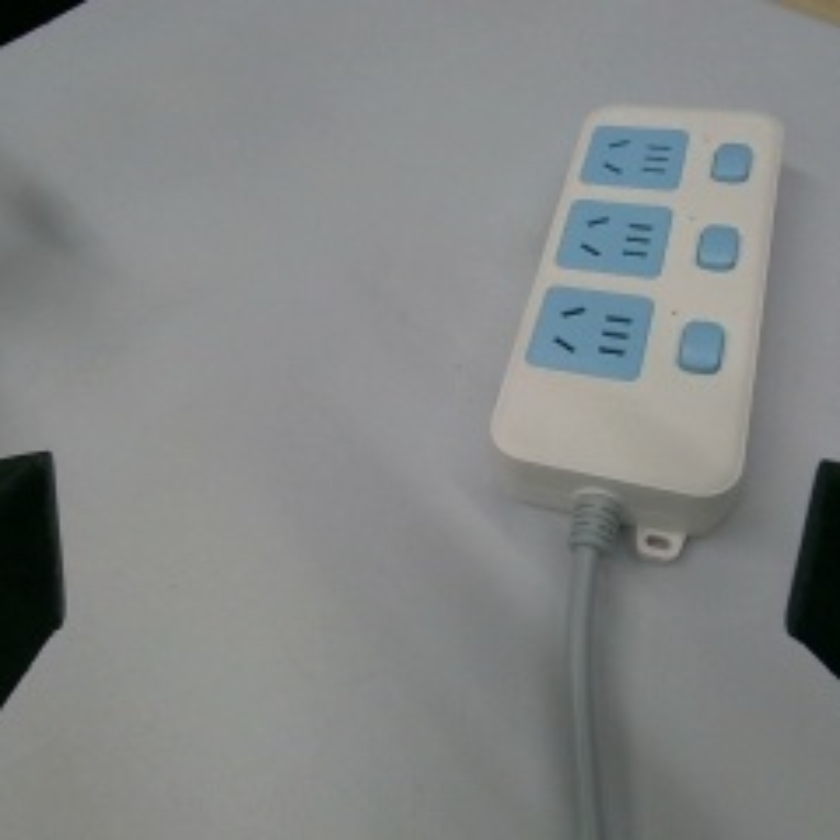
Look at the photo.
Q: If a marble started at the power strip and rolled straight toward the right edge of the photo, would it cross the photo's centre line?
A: no
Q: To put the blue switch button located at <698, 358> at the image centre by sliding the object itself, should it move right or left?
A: left
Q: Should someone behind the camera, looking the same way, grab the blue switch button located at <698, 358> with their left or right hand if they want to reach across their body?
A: left
